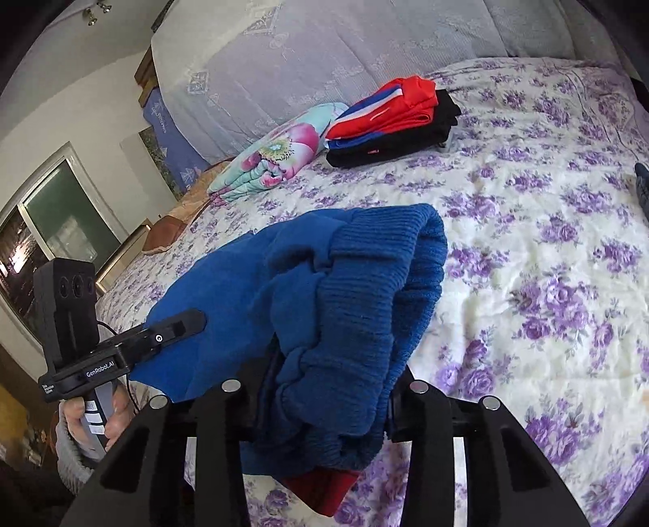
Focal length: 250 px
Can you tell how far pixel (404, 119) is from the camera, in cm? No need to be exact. around 37 centimeters
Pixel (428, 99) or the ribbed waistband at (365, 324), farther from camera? pixel (428, 99)
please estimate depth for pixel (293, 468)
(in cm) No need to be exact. around 8 centimeters
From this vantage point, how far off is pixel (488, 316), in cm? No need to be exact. around 15 centimeters
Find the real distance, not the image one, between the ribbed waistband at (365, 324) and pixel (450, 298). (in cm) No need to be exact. around 14 centimeters
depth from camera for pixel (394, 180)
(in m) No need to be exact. around 0.37 meters
